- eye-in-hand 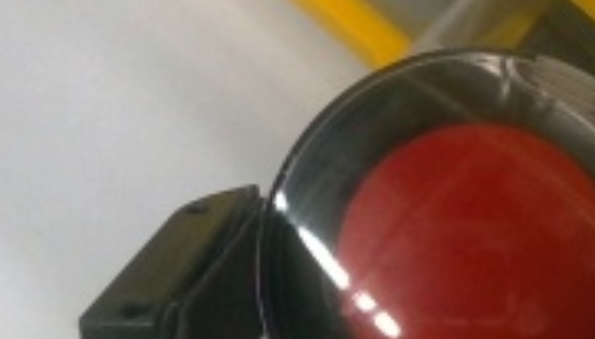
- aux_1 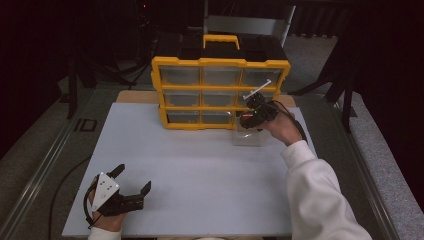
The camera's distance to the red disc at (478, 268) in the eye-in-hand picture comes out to 8.0 cm.
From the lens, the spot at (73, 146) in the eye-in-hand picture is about 25.0 cm away.
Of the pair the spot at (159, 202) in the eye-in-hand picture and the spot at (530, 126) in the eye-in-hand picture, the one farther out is the spot at (159, 202) in the eye-in-hand picture.
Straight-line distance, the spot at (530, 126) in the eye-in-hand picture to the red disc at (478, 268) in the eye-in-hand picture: 1.8 cm.
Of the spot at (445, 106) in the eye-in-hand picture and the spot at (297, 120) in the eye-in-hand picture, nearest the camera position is the spot at (445, 106) in the eye-in-hand picture.
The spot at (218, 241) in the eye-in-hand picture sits 8.4 cm from the camera.
